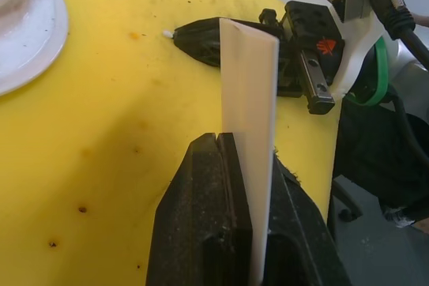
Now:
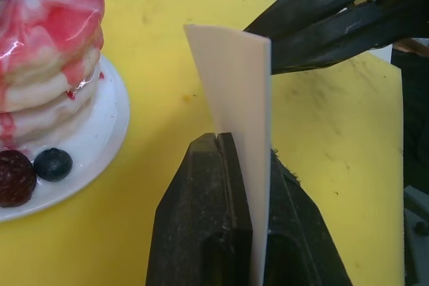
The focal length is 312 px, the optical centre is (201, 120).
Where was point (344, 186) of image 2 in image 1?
[284, 141]
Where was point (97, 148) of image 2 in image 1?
[24, 57]
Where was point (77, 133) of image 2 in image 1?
[0, 37]
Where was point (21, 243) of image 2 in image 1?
out of view
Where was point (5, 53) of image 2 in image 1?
out of view
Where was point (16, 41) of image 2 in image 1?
out of view
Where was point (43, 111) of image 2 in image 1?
out of view
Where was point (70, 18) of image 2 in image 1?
out of view
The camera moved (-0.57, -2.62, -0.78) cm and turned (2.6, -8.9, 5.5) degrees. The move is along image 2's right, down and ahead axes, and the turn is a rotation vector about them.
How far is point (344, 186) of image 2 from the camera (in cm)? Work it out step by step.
Match in image 1: (284, 141)
Lens distortion: small
Without the rotation = (284, 141) rotated by (-2.6, 8.9, -5.5) degrees = (341, 146)
Disparity in y = 146 − 186 = -40 px
Pixels from centre = 146 − 120 = 26 px
Depth = (focal length × move down − pixels from centre × move ahead) ÷ disparity = (312 × (-2.62) − 26 × (-0.78)) ÷ (-40) = (-817.44 − (-20.28)) ÷ (-40) = -797.16 ÷ (-40) = 19.9 cm
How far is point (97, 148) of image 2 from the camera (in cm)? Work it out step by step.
Match in image 1: (24, 57)
Lens distortion: small
Without the rotation = (24, 57) rotated by (-2.6, 8.9, -5.5) degrees = (80, 89)
Disparity in y = 89 − 148 = -59 px
Pixels from centre = 89 − 120 = -31 px
Depth = (focal length × move down − pixels from centre × move ahead) ÷ disparity = (312 × (-2.62) − (-31) × (-0.78)) ÷ (-59) = (-817.44 − 24.18) ÷ (-59) = -841.62 ÷ (-59) = 14.3 cm
